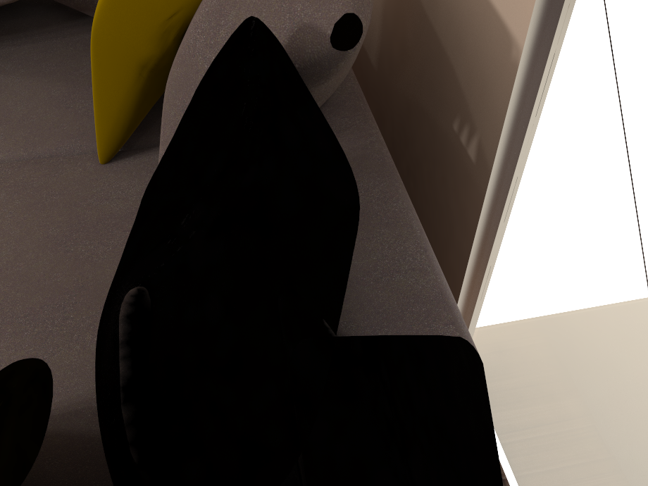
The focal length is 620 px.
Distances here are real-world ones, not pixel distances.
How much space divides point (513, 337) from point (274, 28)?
2.65 feet

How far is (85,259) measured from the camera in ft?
4.00

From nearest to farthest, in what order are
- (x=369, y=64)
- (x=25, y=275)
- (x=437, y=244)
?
(x=25, y=275)
(x=437, y=244)
(x=369, y=64)

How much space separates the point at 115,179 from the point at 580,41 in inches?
38.8

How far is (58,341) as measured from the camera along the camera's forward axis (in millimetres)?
1084

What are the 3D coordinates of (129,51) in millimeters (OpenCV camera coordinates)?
(-410, -404, 1318)

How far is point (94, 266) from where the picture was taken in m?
1.21

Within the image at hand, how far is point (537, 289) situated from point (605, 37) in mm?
491

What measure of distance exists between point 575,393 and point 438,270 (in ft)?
1.26

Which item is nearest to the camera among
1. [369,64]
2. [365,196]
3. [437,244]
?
[365,196]

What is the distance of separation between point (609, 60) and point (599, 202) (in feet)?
0.68

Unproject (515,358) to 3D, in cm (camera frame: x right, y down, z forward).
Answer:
(41, 25, 134)

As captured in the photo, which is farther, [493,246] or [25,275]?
[493,246]

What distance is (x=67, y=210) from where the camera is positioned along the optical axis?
51.9 inches

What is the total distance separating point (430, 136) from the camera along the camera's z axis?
154cm

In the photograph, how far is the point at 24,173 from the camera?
1.41m

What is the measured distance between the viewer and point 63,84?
5.31 feet

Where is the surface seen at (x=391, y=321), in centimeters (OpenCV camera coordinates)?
(10, 11, 88)

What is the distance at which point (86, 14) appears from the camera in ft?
6.15

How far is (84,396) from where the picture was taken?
3.34ft

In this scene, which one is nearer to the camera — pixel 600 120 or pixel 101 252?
pixel 600 120

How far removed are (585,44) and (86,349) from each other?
943 mm

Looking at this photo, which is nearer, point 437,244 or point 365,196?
point 365,196
